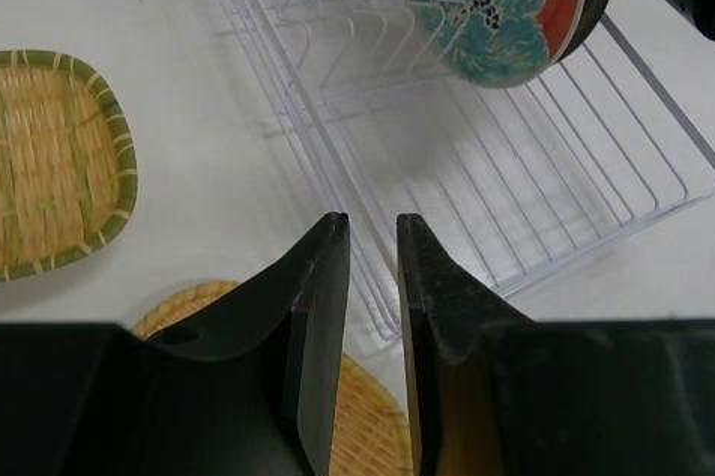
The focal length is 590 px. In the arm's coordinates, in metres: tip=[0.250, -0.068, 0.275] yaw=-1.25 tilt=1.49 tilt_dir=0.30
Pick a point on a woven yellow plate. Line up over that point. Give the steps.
Woven yellow plate: pixel (20, 141)
Where the gripper would land: (246, 419)
Offset right in the picture ≈ -0.177 m
Offset up in the picture ≈ 0.162 m
Picture right, in the arm's axes = (cos(yaw), sin(yaw)) = (cos(-1.25), sin(-1.25)) = (0.315, -0.949)
Picture up, in the arm's axes = (-sin(yaw), cos(yaw)) = (0.949, 0.315)
Move = offset right · picture right + offset up · picture up = -0.177 · (0.315, -0.949) + 0.162 · (0.949, 0.315) = (0.098, 0.219) m
Target = tip + move = (0.250, -0.068) + (0.098, 0.219) = (0.348, 0.151) m
Distance to move = √(0.098² + 0.219²) = 0.240 m
Lined up before the move (within 0.02 m)? 0.240 ≥ 0.02, so no
